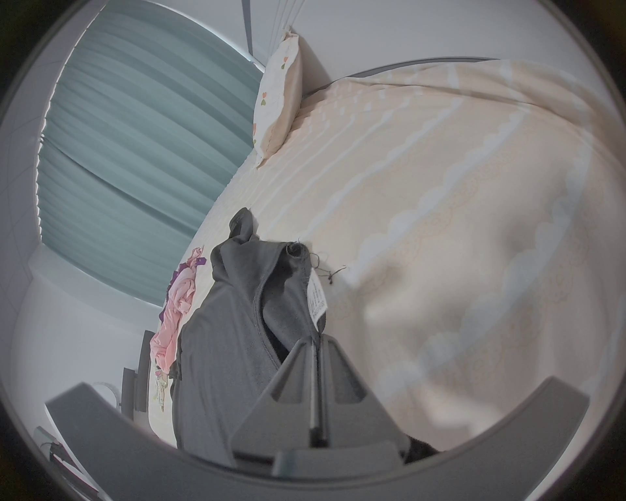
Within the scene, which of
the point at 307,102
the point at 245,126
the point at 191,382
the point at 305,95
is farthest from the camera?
the point at 245,126

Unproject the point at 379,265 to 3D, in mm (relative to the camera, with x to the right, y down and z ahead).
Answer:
(46, 10, 111)

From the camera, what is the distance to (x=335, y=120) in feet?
0.950

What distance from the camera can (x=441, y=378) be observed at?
0.059 m

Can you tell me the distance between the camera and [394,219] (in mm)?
119

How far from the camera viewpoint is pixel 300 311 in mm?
127

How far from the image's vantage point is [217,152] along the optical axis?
1.184m

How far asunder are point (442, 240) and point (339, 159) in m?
0.174

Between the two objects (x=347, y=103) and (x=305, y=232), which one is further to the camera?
(x=347, y=103)

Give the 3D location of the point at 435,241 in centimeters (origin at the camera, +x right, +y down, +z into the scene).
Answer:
(7.7, -0.6, 9.1)

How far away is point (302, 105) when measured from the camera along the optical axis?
528mm

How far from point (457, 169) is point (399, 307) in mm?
112

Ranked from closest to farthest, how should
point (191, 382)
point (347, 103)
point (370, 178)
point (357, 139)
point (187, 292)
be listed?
1. point (370, 178)
2. point (357, 139)
3. point (191, 382)
4. point (347, 103)
5. point (187, 292)

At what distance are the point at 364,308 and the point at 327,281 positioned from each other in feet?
0.128

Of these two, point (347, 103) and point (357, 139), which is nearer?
point (357, 139)

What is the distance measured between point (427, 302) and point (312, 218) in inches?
5.46

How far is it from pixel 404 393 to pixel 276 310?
0.108 meters

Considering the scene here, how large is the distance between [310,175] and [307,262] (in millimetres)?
157

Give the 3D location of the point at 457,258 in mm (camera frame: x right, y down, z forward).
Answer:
(82, 4, 78)

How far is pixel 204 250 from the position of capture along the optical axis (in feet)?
1.932

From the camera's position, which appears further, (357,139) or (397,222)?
(357,139)

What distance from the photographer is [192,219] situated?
1.464 metres

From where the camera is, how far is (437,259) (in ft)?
0.282
